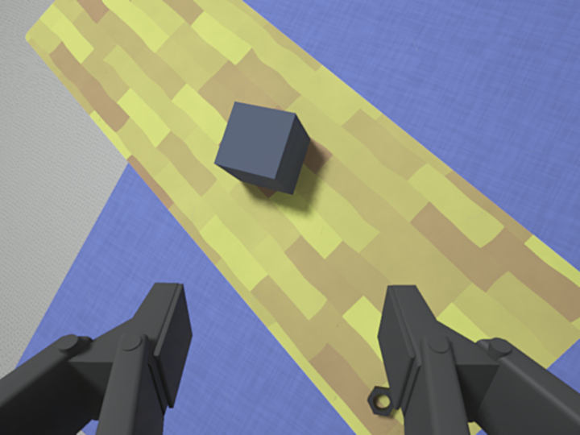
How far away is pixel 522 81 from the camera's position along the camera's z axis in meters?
0.323

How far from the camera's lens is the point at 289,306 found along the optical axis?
343mm

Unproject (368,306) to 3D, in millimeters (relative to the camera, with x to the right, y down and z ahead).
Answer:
(67, 76, 324)

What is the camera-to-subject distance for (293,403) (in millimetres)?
327

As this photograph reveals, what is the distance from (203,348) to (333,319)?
127 millimetres

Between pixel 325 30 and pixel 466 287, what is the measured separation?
0.276 m

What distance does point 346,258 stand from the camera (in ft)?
1.103

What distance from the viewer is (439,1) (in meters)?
0.355

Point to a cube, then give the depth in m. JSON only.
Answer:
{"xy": [263, 147], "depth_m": 0.313}

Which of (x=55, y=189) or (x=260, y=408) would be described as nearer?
(x=260, y=408)

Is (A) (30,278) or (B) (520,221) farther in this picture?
(A) (30,278)

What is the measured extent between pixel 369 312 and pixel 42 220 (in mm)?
1427

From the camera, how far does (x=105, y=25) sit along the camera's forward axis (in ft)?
1.519

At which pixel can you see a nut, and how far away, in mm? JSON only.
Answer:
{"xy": [377, 408], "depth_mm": 302}

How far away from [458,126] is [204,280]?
272 millimetres

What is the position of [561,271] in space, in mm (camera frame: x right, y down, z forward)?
(207, 42, 291)

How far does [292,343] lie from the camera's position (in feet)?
1.102

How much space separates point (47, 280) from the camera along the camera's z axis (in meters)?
1.322
